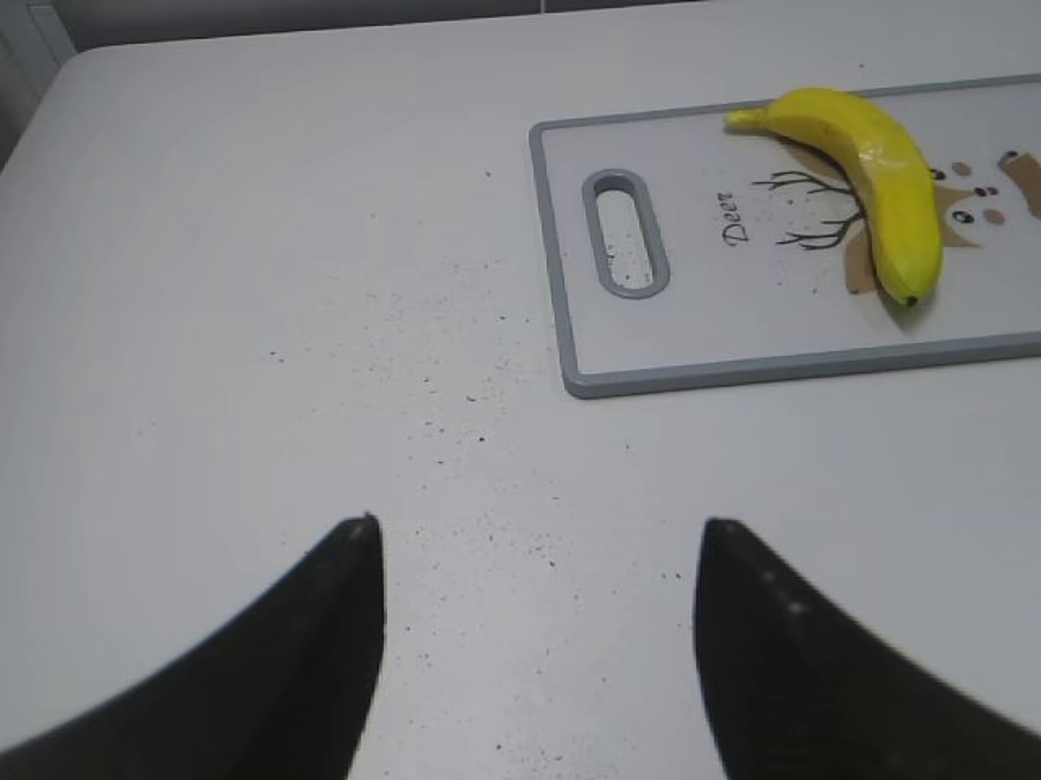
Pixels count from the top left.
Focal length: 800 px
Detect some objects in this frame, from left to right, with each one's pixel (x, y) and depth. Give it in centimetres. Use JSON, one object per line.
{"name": "gray cutting board", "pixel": [763, 273], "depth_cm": 44.0}
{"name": "yellow banana", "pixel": [893, 182], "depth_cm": 43.8}

